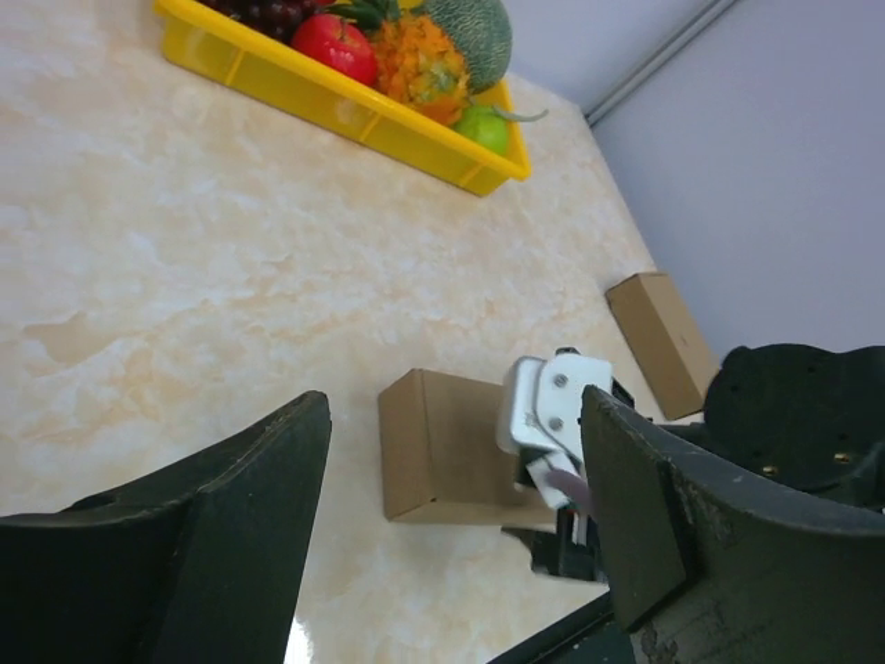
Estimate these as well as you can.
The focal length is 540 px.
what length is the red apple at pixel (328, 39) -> 2.7 in
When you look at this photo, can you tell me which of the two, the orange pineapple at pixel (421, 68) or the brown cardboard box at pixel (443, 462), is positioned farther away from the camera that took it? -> The orange pineapple
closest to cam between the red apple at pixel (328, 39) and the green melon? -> The red apple
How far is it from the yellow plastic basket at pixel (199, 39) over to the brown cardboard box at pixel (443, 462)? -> 14.1 in
